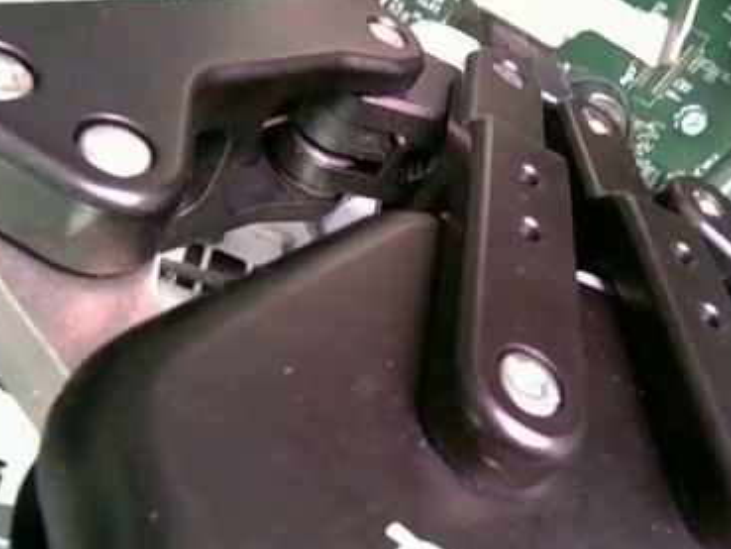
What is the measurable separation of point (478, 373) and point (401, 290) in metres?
0.018

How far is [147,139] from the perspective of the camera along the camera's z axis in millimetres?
86

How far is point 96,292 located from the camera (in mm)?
85

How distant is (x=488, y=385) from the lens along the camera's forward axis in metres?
0.072

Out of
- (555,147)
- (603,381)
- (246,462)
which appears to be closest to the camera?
(246,462)

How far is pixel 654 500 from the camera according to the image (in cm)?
8.0

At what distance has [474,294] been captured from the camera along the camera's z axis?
0.081m

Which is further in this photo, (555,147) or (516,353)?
(555,147)

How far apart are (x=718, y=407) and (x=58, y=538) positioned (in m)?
0.065

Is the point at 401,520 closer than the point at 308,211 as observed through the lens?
Yes

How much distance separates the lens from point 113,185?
0.079 m

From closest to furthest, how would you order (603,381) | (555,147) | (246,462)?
1. (246,462)
2. (603,381)
3. (555,147)

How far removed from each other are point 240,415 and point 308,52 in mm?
62

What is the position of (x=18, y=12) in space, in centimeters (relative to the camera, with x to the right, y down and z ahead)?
(-3.9, -3.0, 9.1)

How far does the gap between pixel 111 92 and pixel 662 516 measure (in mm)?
74

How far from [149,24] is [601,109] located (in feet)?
0.259

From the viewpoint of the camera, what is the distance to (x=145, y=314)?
85 millimetres

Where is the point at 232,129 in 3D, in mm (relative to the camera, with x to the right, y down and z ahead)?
(-18, -20, 111)

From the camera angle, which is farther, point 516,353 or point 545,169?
point 545,169

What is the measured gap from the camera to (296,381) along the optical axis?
0.237 ft

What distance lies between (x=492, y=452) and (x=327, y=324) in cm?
2.1

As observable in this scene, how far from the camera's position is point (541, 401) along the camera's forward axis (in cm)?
7.3

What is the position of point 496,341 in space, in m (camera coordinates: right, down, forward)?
(0.013, 0.007, 0.077)
